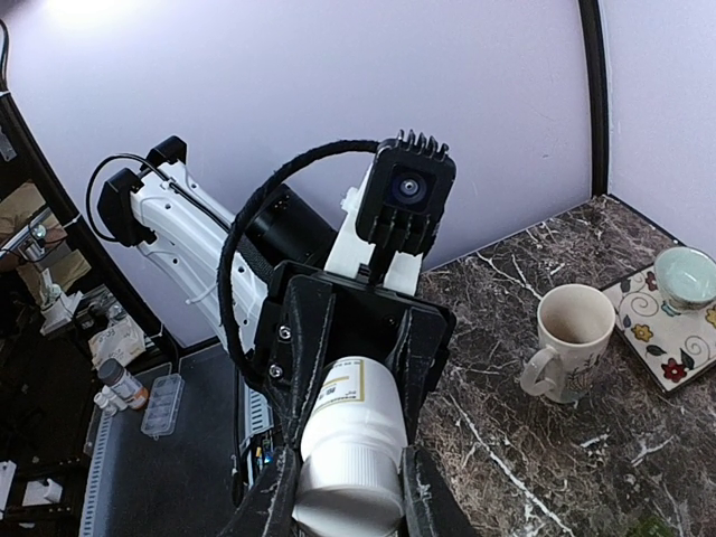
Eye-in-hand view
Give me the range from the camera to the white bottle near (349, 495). around 7.6 centimetres
